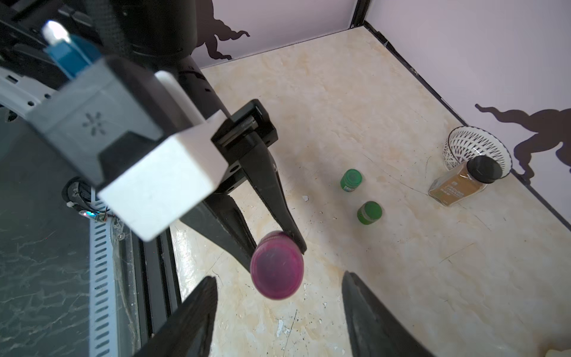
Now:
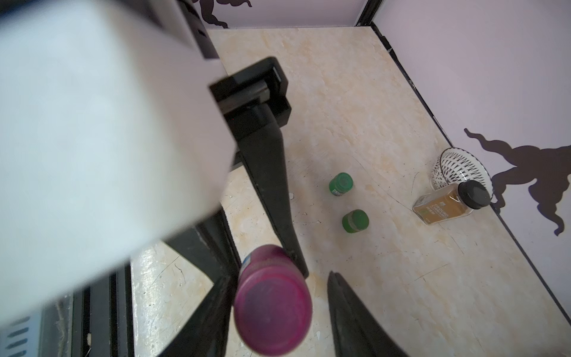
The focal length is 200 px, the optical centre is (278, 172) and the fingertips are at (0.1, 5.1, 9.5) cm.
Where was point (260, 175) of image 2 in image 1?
[257, 180]
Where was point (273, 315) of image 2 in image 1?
[276, 272]
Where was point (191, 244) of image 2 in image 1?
[218, 234]
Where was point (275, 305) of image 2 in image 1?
[277, 265]
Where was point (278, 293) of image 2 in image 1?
[278, 257]
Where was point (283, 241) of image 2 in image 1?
[280, 226]
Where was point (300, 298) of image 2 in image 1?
[294, 259]
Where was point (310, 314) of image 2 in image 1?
[302, 271]
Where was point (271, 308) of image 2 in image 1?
[275, 267]
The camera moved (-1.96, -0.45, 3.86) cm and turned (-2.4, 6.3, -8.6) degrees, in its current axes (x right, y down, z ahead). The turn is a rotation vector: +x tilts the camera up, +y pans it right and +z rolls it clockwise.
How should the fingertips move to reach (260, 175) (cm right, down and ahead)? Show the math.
Same point in image 1: (257, 180)
Lens distortion: small
With the camera's turn undone = (257, 180) rotated by (2.4, -6.3, 8.6) degrees = (234, 167)
Disparity in x = 234 - 260 = -26 px
Pixels from centre = 234 - 278 = -44 px
Depth = (focal length · move right - pixels from centre · move ahead) / disparity = (200 · (-1.96) - (-44) · 3.86) / (-26) = (-392 - (-169.84)) / (-26) = -222.16 / (-26) = 8.5 cm
Right of the camera = (x - centre x) · depth / focal length = (260 - 278) · 8.5 / 200 = -0.8 cm
Down from the camera = (y - centre y) · depth / focal length = (175 - 172) · 8.5 / 200 = 0.1 cm
From the fingertips = (right, down, depth) - fingertips = (-0.8, 0.1, 8.5) - (0.1, 5.1, 9.5) = (-0.9, -5.0, -1.0) cm
Would closing now pinch that exact spot? no
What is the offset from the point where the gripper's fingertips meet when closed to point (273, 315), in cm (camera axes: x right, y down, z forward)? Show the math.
Same point in image 1: (276, 272)
Lens distortion: small
With the camera's turn undone = (276, 272) rotated by (2.4, -6.3, 8.6) degrees = (240, 260)
Disparity in y = 260 - 315 = -55 px
Pixels from centre = 260 - 172 = 88 px
Depth = (focal length · move down - pixels from centre · move ahead) / disparity = (200 · (-0.45) - 88 · 3.86) / (-55) = (-90 - 339.68) / (-55) = -429.68 / (-55) = 7.8 cm
Right of the camera ≈ -0.2 cm
Down from the camera ≈ 5.2 cm
From the fingertips = (right, down, depth) - fingertips = (-0.2, 5.2, 7.8) - (0.1, 5.1, 9.5) = (-0.3, 0.1, -1.7) cm
Would closing now pinch that exact spot? yes
